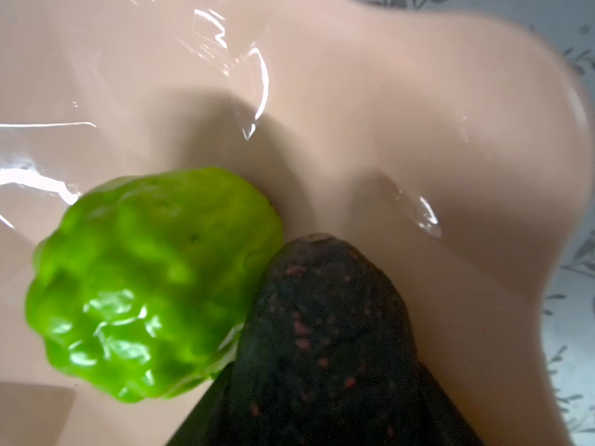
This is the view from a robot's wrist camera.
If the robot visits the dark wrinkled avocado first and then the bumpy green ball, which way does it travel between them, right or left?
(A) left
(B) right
A
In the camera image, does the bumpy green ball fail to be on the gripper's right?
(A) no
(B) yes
B
